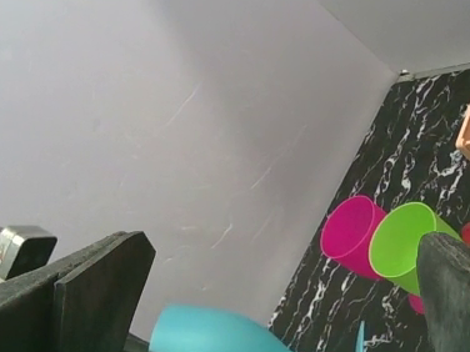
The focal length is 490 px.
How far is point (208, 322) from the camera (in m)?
0.39
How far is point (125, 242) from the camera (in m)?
0.14
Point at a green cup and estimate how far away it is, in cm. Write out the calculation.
Position in the image: (398, 234)
Opposite edges: (386, 277), (433, 212)
Apparent size = √((433 − 386)² + (277 − 212)²) = 80 px
Actual size ≈ 8.0 cm
Depth = focal length × actual size / apparent size = 490 × 8.0 / 80 = 49.0 cm
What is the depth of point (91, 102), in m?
0.75
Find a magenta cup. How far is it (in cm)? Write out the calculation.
Position in the image: (348, 231)
Opposite edges: (350, 270), (354, 196)
Apparent size = √((354 − 350)² + (270 − 196)²) = 74 px
Actual size ≈ 8.8 cm
Depth = focal length × actual size / apparent size = 490 × 8.8 / 74 = 58.3 cm
